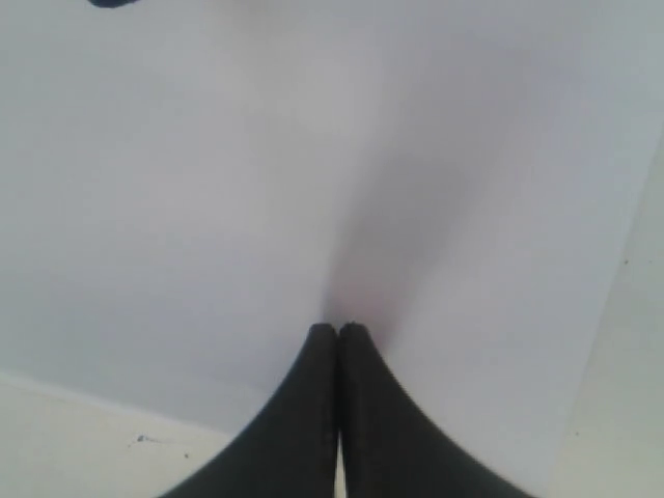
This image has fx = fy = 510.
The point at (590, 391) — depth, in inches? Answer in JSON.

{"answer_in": 5.2}

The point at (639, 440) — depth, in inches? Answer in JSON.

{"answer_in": 5.2}

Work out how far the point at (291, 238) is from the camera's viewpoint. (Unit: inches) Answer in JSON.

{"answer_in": 5.1}

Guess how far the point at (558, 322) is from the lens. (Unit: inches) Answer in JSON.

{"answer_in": 5.1}

